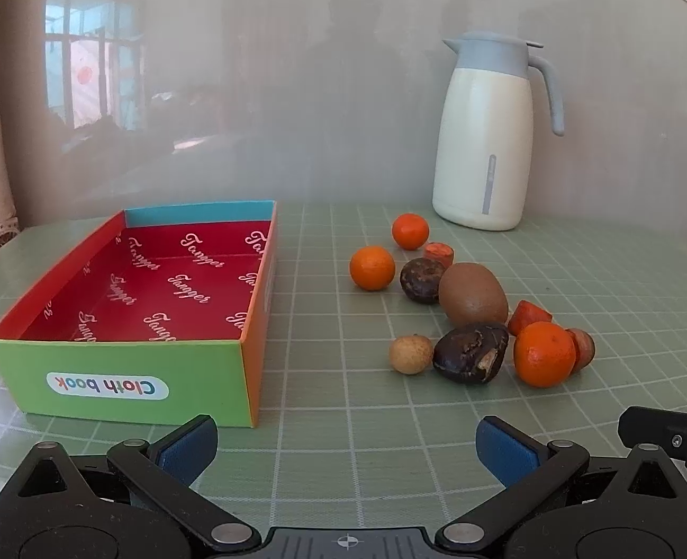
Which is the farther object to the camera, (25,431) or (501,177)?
(501,177)

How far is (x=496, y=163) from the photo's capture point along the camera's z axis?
0.455 m

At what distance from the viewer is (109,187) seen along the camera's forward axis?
1.874ft

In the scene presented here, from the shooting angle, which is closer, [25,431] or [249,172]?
[25,431]

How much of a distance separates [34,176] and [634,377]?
0.887 metres

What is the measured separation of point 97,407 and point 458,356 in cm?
21.6

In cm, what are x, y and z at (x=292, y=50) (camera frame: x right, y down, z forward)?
(-7.3, -33.7, 50.7)

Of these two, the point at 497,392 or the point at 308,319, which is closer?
the point at 497,392

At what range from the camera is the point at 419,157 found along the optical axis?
581 mm

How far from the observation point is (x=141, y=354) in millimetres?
168

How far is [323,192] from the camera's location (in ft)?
1.967

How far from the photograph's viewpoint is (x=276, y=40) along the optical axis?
1.636 feet

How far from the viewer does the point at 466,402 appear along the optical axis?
0.722ft

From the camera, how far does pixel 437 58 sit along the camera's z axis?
0.514m

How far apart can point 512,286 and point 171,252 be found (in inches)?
13.70

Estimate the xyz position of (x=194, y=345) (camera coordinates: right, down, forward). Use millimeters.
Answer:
(-67, 29, 168)

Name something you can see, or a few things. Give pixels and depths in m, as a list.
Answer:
- white thermos jug (488, 159): 0.455 m
- table (613, 286): 0.375 m
- box (147, 328): 0.275 m

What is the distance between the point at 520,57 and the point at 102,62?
2.018ft
